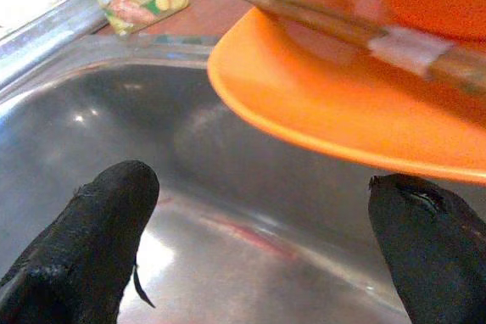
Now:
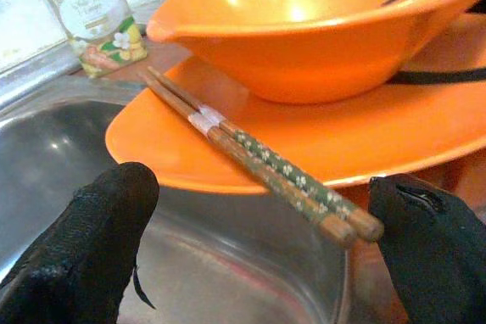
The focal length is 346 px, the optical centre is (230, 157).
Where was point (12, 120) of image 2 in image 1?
[29, 93]
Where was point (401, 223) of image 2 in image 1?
on the gripper
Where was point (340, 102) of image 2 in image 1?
out of view
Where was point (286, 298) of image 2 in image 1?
hidden
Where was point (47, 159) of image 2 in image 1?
[76, 141]
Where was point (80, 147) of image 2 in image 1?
[115, 124]
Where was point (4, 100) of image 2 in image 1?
[15, 69]
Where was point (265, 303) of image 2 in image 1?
[380, 320]
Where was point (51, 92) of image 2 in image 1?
[73, 56]
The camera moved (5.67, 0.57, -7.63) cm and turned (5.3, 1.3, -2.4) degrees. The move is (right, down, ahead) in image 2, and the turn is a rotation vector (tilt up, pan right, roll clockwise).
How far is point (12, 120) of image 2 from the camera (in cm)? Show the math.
Same point in image 1: (29, 93)
Lens distortion: small
Corrected for the turn = (29, 93) rotated by (-5.3, -1.3, 2.4) degrees = (23, 117)
Disparity in x = 23 - 12 = 11 px
Pixels from centre = 23 - 230 = -207 px
Depth = (focal length × move right - pixels from centre × move ahead) / disparity = (346 × 5.67 - (-207) × (-7.63)) / 11 = (1961.82 - 1579.41) / 11 = 382.41 / 11 = 34.8 cm
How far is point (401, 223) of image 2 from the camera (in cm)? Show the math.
Same point in image 1: it moves with the camera, so can't triangulate
Estimated depth ≈ 8.1 cm
